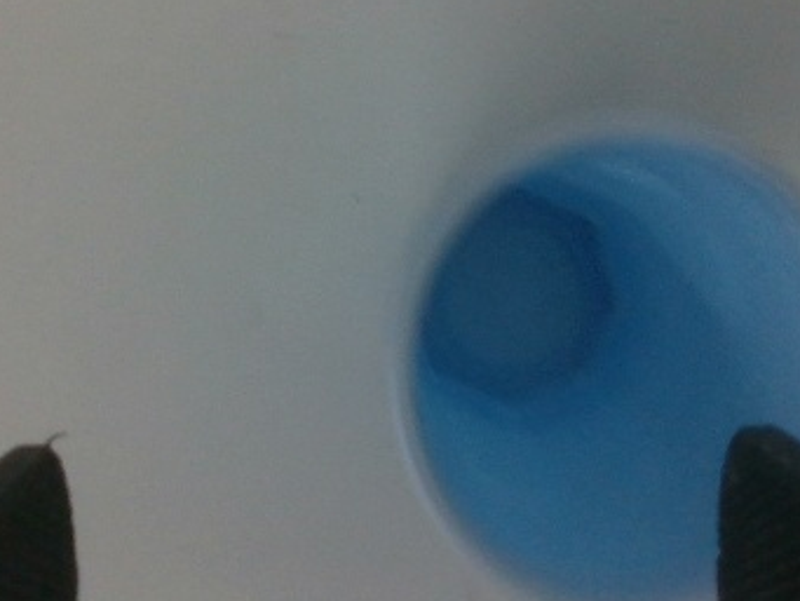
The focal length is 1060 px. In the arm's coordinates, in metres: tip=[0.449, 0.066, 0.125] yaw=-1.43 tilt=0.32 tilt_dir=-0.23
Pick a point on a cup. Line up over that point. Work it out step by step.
Cup: pixel (634, 372)
Going straight down, the gripper lands at: (326, 342)
Gap right in the picture ≈ 0.064 m
Gap up in the picture ≈ -0.008 m
Picture right, in the arm's axes = (cos(yaw), sin(yaw)) = (cos(-1.43), sin(-1.43)) = (0.140, -0.990)
Picture up, in the arm's axes = (-sin(yaw), cos(yaw)) = (0.990, 0.140)
Move = gap right * picture right + gap up * picture up = 0.064 * (0.140, -0.990) + (-0.008) * (0.990, 0.140) = (0.001, -0.064) m
New position = tip + move = (0.449, 0.066) + (0.001, -0.064) = (0.450, 0.002) m
Distance to move = sqrt(0.001^2 + (-0.064)^2) = 0.064 m
Already lined up (within 0.02 m)? 0.064 >= 0.02, so no
